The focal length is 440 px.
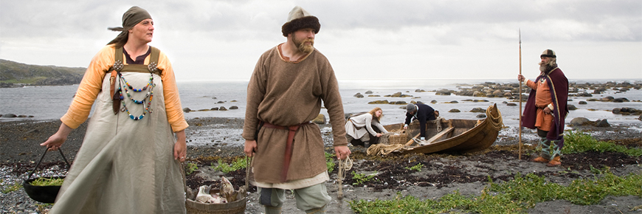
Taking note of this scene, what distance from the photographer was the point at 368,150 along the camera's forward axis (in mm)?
9992

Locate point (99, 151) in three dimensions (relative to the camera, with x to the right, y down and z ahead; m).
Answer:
(-1.68, 0.34, 3.37)

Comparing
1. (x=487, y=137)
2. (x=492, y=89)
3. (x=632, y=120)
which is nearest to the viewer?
(x=487, y=137)

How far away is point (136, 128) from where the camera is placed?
11.2ft

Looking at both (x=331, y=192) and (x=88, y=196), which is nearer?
(x=88, y=196)

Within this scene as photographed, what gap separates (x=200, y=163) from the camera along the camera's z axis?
804 cm

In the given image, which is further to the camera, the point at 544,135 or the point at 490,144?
the point at 490,144

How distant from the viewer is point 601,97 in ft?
135

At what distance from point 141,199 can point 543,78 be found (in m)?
6.93

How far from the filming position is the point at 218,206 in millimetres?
3764

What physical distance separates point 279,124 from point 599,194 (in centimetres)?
409

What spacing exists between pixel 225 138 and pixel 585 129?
44.2 ft

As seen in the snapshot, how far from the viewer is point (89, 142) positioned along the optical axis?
3346 millimetres

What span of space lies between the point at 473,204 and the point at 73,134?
558 inches

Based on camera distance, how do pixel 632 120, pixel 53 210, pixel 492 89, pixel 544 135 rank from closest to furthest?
pixel 53 210
pixel 544 135
pixel 632 120
pixel 492 89

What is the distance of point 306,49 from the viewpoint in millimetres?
3510

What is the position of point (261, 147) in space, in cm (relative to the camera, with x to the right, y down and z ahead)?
(-50, 34, 370)

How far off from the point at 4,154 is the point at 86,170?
10294 mm

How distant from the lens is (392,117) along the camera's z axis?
77.7 ft

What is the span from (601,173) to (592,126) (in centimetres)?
1241

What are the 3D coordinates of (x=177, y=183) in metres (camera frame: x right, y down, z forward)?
(-1.22, 0.65, 3.76)

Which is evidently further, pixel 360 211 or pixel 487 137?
pixel 487 137

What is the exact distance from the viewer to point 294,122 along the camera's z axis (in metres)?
3.60
